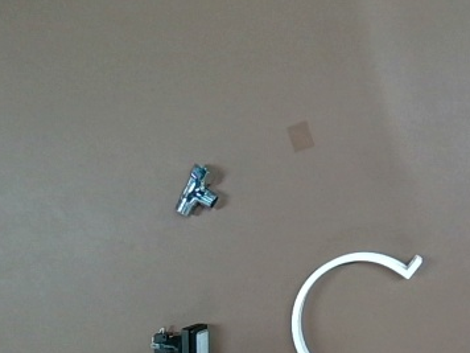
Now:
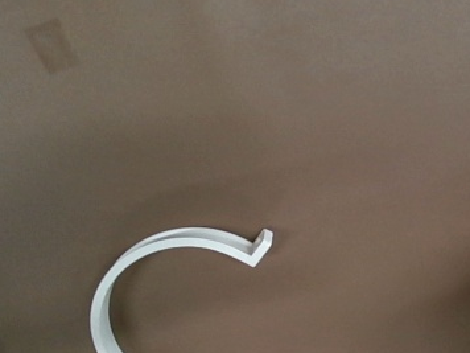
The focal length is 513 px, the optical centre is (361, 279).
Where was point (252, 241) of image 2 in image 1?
[407, 263]
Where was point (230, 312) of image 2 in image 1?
[386, 319]
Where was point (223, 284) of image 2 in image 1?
[384, 296]
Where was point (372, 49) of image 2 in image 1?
out of view
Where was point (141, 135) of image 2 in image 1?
[342, 189]
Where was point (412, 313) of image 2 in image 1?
out of view
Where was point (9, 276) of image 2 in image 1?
[245, 280]
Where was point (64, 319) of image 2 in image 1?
[272, 314]
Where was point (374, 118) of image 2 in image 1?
out of view
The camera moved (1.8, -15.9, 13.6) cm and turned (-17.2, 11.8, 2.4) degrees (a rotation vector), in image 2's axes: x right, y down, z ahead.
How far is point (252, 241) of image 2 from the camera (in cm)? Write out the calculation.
Match in image 1: (407, 263)
Lens distortion: small
Without the rotation = (407, 263) rotated by (17.2, -11.8, -2.4) degrees = (296, 102)
Disparity in y = 102 - 241 = -139 px
Pixels from centre = 102 - 279 = -177 px
Depth = (focal length * move down - pixels from centre * move ahead) / disparity = (513 * (-15.9) - (-177) * 13.6) / (-139) = (-8156.7 - (-2407.2)) / (-139) = -5749.5 / (-139) = 41.4 cm
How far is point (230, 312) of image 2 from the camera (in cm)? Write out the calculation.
Match in image 1: (386, 319)
Lens distortion: small
Without the rotation = (386, 319) rotated by (17.2, -11.8, -2.4) degrees = (277, 163)
Disparity in y = 163 - 312 = -149 px
Pixels from centre = 163 - 279 = -116 px
Depth = (focal length * move down - pixels from centre * move ahead) / disparity = (513 * (-15.9) - (-116) * 13.6) / (-149) = (-8156.7 - (-1577.6)) / (-149) = -6579.1 / (-149) = 44.2 cm
